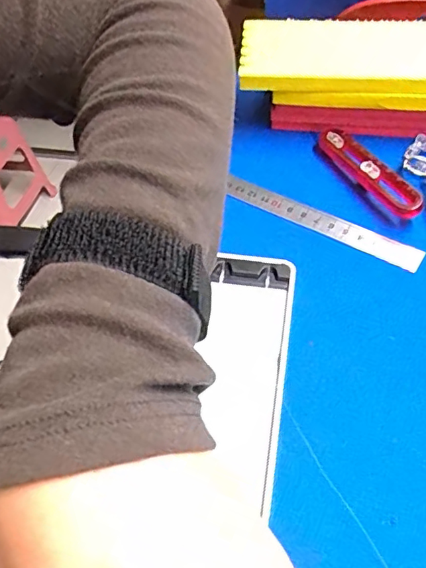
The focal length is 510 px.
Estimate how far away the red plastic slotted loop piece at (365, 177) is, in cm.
36.1
